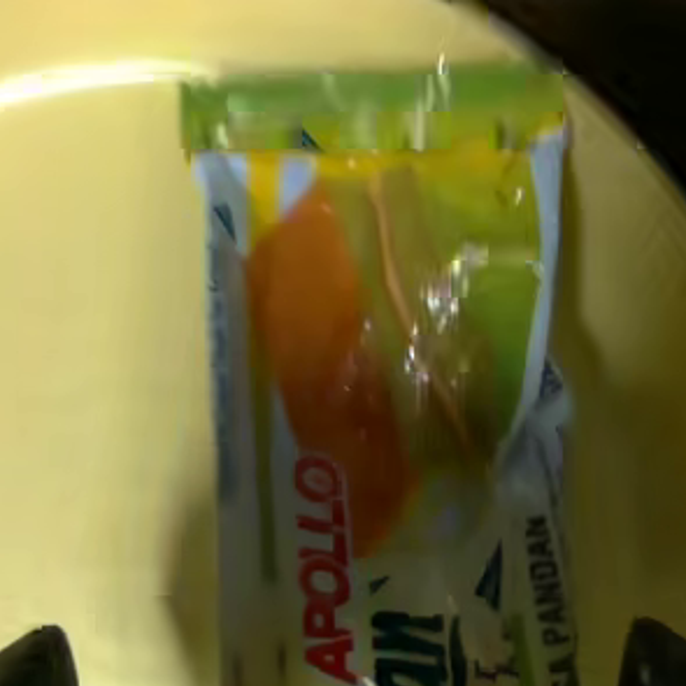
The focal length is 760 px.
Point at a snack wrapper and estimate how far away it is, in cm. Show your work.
Pixel: (461, 642)
Edges: (219, 463), (561, 447)
Span in the image = sqrt((561 - 219)**2 + (463 - 447)**2) = 342 px
Physical span ~ 5.0 cm
Depth = focal length * physical span / span in the image = 760 * 5.0 / 342 = 11.1 cm
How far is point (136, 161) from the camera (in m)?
0.12
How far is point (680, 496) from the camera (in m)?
0.10
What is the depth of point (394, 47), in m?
0.10
